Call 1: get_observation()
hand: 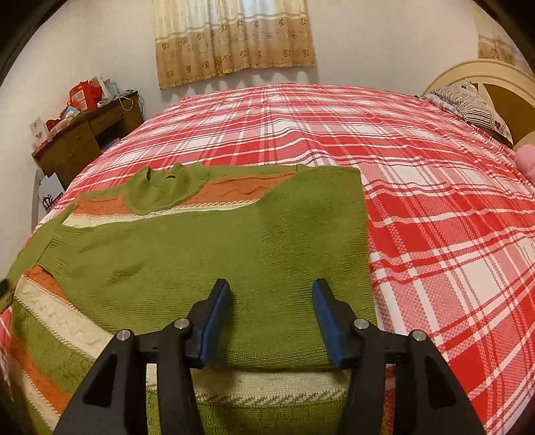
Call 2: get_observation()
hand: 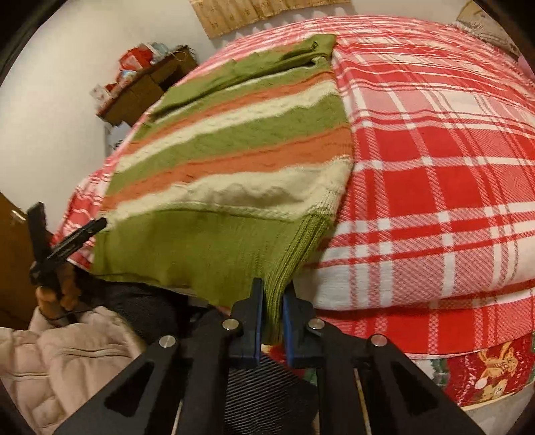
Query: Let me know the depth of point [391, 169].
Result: 0.115 metres
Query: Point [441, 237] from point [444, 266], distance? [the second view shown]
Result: 0.016 metres
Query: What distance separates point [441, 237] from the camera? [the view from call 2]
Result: 0.086 metres
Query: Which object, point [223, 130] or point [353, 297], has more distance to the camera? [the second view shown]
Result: Point [223, 130]
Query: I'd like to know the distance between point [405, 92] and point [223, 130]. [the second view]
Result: 0.211 metres
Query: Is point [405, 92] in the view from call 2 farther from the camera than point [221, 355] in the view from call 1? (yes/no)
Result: Yes
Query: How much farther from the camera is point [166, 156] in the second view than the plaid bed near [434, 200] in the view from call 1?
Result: 0.072 metres
